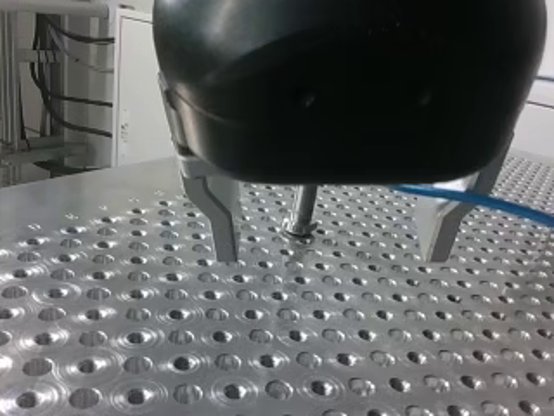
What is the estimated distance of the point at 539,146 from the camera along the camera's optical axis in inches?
41.51

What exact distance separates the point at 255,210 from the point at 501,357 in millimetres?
157

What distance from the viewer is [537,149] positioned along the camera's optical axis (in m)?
1.058

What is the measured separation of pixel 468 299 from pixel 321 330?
0.283 feet

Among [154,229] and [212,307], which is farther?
[154,229]

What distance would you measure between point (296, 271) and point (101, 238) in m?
0.090

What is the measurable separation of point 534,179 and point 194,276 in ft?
1.339

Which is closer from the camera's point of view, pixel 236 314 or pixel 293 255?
pixel 236 314

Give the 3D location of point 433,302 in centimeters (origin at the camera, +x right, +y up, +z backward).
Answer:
(7.2, -4.3, -23.9)

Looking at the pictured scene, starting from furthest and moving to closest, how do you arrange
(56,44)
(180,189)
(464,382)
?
(56,44) → (180,189) → (464,382)

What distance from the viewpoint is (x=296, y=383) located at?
0.168m

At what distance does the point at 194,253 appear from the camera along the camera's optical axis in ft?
0.794

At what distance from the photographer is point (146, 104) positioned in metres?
1.579

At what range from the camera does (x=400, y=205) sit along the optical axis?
36.3 cm

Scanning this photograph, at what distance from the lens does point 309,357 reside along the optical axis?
18.3cm

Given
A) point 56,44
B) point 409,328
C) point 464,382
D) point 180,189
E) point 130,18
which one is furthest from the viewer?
point 56,44

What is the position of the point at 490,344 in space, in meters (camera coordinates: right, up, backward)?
(0.086, -0.055, -0.210)

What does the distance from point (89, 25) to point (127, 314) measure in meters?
1.965

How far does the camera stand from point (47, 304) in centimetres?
18.7

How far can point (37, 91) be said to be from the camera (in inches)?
76.48

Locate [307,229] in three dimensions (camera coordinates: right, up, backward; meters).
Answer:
(0.016, -0.012, -0.284)

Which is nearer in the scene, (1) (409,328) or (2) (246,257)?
(1) (409,328)
